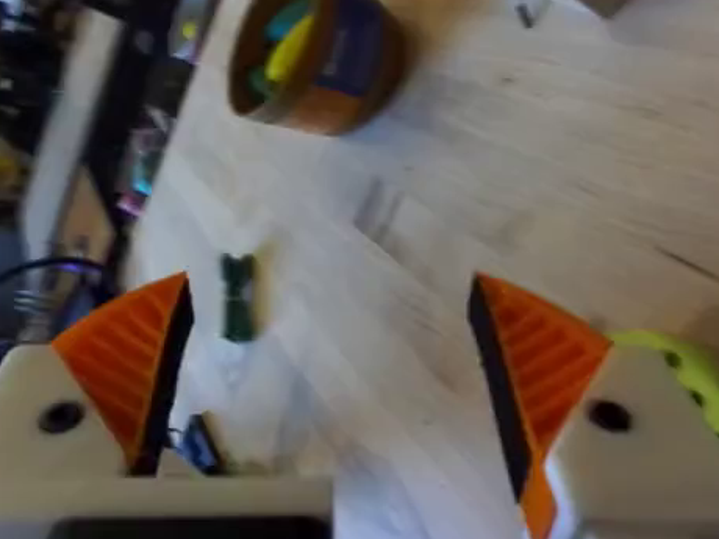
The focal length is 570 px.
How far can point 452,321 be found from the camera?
1.268ft

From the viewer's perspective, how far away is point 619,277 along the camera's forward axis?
0.306 metres

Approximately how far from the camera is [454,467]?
1.200 ft

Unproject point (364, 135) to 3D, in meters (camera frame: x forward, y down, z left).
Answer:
(0.499, -0.117, -0.004)

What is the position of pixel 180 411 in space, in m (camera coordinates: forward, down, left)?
(0.684, 0.173, 0.218)

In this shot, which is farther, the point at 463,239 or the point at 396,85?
the point at 396,85

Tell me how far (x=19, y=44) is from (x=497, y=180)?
142.29 inches

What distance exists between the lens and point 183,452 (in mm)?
637

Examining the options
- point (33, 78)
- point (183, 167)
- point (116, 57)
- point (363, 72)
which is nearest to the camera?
point (363, 72)

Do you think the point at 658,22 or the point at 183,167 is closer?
the point at 658,22

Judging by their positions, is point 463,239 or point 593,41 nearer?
point 593,41

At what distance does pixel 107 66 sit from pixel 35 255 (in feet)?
2.955

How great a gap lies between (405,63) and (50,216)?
2201 millimetres

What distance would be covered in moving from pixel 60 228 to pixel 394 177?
1.990m

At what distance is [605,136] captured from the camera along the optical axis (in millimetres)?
326

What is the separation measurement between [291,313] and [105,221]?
1.199 m

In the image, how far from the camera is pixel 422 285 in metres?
0.412

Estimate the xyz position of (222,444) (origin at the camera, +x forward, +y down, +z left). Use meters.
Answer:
(0.589, 0.183, 0.143)

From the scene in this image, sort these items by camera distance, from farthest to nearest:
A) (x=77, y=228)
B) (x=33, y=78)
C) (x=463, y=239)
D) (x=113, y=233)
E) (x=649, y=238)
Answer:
(x=33, y=78), (x=77, y=228), (x=113, y=233), (x=463, y=239), (x=649, y=238)

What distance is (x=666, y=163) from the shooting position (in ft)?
0.978

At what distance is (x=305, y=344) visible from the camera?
509mm

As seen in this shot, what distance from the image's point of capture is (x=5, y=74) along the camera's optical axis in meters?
2.580

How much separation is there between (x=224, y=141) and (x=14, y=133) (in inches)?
175.97
